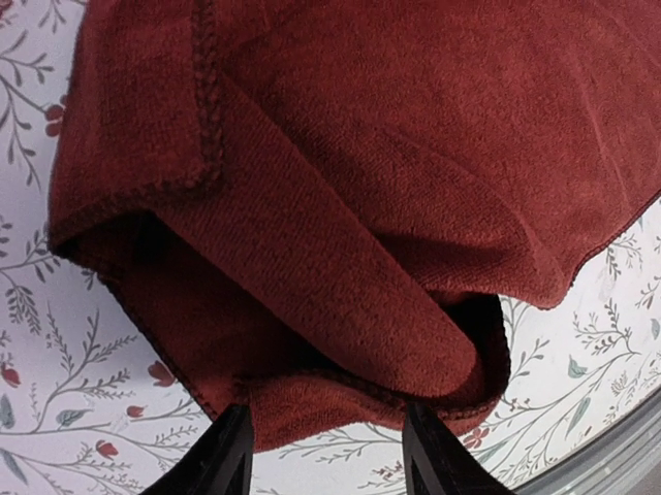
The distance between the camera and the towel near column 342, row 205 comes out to 95 millimetres.
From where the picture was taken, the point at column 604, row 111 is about 142 millimetres away.
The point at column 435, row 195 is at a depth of 113 millimetres.
